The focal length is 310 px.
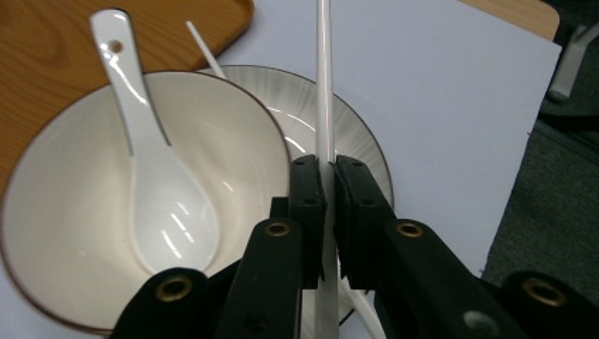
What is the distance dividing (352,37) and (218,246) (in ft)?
0.70

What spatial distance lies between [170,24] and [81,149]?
0.539 feet

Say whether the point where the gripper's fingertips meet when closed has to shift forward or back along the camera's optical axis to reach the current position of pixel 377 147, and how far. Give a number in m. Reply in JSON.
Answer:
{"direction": "forward", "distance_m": 0.071}

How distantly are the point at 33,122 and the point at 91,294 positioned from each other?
0.16 metres

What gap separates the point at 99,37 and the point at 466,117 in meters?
0.24

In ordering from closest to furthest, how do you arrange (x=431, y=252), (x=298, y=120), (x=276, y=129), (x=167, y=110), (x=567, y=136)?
(x=431, y=252) < (x=276, y=129) < (x=167, y=110) < (x=298, y=120) < (x=567, y=136)

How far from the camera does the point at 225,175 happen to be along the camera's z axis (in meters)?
0.18

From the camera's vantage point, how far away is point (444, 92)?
0.820 ft

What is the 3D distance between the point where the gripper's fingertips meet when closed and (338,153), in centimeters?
8.6

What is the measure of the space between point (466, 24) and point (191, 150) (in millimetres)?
278

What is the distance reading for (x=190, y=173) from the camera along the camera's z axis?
15.5 cm

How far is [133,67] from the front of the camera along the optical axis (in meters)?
0.14

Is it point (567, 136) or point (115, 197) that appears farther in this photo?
point (567, 136)

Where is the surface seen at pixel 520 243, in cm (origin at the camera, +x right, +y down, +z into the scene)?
(61.2, 20.6, 84.1)

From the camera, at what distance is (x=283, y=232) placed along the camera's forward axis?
0.07 m

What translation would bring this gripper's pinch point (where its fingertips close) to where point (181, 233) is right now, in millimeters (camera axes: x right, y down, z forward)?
(-69, 26, 44)

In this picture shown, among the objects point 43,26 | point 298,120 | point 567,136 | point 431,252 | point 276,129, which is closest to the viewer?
point 431,252

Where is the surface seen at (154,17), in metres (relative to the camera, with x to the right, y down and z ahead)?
(-0.125, -0.132, 0.265)

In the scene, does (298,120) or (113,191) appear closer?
(113,191)

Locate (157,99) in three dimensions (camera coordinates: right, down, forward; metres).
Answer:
(-0.070, -0.035, 0.152)

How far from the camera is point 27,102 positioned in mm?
220

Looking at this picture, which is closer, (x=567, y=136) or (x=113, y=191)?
(x=113, y=191)

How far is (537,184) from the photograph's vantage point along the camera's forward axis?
3.023 feet

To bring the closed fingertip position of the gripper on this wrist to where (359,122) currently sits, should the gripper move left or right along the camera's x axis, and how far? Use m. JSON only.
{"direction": "right", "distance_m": 0.029}

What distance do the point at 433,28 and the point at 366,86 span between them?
0.332 feet

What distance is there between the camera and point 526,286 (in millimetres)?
57

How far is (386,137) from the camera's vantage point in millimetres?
227
